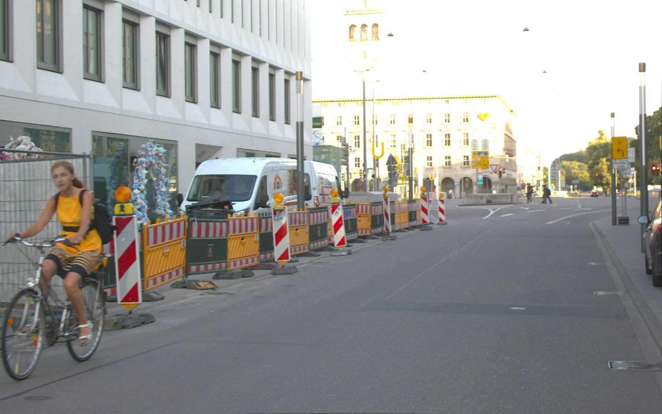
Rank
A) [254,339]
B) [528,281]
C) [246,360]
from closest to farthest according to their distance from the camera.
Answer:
1. [246,360]
2. [254,339]
3. [528,281]

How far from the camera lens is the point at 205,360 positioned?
34.4ft

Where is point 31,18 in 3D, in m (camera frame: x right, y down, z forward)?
(-6.66, -4.10, 26.45)

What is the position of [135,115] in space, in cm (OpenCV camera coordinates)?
(-524, -235, 3207)

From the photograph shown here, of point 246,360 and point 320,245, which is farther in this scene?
point 320,245

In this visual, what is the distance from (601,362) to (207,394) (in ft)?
13.0

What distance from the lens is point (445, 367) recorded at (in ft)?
33.9

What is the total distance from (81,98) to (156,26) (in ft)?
19.9

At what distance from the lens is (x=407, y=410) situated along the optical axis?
8211 millimetres

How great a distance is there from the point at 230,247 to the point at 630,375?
11442mm

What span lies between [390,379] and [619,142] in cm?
3861

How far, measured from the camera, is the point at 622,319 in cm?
1448

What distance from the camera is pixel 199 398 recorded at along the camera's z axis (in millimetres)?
8419

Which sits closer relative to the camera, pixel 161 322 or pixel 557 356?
pixel 557 356

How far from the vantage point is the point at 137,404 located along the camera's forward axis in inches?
323

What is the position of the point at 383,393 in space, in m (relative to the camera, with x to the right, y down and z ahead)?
(0.41, 1.43, 8.92)

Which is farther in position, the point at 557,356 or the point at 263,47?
the point at 263,47

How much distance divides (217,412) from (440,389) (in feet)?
6.62

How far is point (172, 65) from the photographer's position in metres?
36.4

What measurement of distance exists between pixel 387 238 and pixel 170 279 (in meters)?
17.7

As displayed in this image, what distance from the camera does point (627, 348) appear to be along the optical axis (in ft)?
39.2

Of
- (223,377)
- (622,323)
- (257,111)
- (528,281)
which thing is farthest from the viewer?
(257,111)

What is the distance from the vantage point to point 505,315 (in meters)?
14.7
